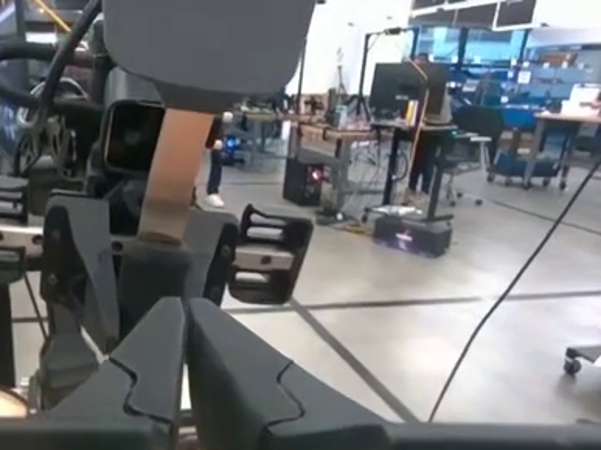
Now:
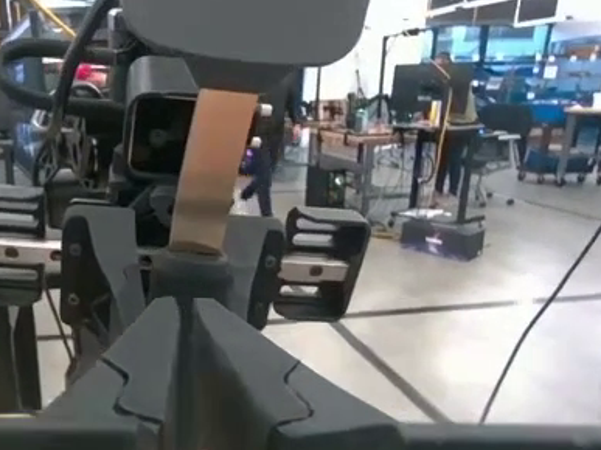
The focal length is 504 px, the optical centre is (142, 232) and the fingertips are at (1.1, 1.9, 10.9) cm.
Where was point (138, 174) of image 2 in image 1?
[113, 169]
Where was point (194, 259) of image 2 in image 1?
[159, 247]
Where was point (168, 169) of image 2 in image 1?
[140, 167]
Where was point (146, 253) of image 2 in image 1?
[118, 240]
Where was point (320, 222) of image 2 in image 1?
[271, 218]
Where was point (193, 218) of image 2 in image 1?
[158, 212]
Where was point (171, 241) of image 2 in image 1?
[140, 231]
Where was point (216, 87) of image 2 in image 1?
[179, 107]
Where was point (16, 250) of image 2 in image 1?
[1, 234]
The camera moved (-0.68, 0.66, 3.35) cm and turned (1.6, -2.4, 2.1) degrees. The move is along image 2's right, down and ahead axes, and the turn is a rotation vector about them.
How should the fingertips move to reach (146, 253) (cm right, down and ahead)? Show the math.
Match in image 1: (118, 240)
Lens distortion: small
With the camera's turn undone = (118, 240) rotated by (-1.6, 2.4, -2.1) degrees = (140, 255)
Disparity in x = 140 - 146 = -6 px, too small to triangulate
Depth ≈ 20.5 cm
Right of the camera = (x - centre x) * depth / focal length = (146 - 142) * 20.5 / 504 = 0.2 cm
Down from the camera = (y - centre y) * depth / focal length = (253 - 232) * 20.5 / 504 = 0.9 cm
From the fingertips = (right, down, depth) - fingertips = (0.2, 0.9, 20.5) - (1.1, 1.9, 10.9) = (-0.9, -1.0, 9.6) cm
Between the fingers? no
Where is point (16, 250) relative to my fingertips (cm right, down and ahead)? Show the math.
Match in image 1: (1, 234)
Lens distortion: small
With the camera's turn undone = (1, 234) rotated by (-1.6, 2.4, -2.1) degrees = (24, 253)
Disparity in x = 24 - 16 = 8 px, too small to triangulate
Depth ≈ 22.9 cm
Right of the camera = (x - centre x) * depth / focal length = (16 - 142) * 22.9 / 504 = -5.7 cm
Down from the camera = (y - centre y) * depth / focal length = (250 - 232) * 22.9 / 504 = 0.8 cm
From the fingertips = (right, down, depth) - fingertips = (-5.7, 0.8, 22.9) - (1.1, 1.9, 10.9) = (-6.8, -1.1, 12.0) cm
Between the fingers? no
